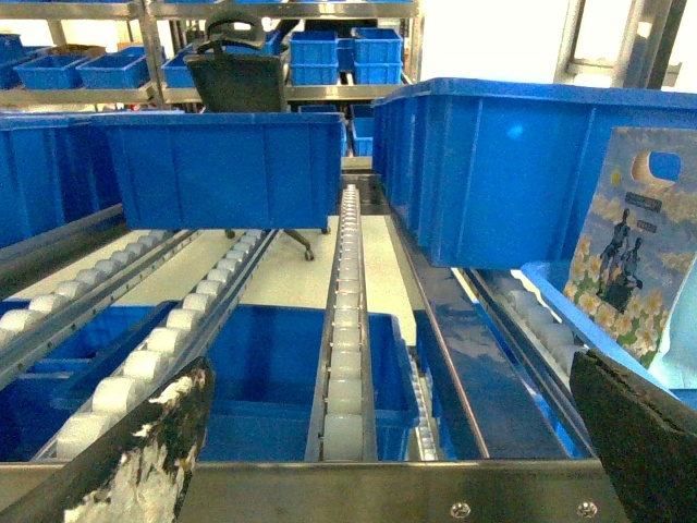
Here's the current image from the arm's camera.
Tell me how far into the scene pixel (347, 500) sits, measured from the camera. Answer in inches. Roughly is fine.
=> approx. 7 in
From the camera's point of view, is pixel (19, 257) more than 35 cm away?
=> yes
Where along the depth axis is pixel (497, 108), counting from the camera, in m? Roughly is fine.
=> approx. 0.37 m
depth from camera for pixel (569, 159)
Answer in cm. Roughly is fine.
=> approx. 39 cm
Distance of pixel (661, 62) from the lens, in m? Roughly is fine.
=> approx. 0.82 m
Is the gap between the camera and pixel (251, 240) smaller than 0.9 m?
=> yes
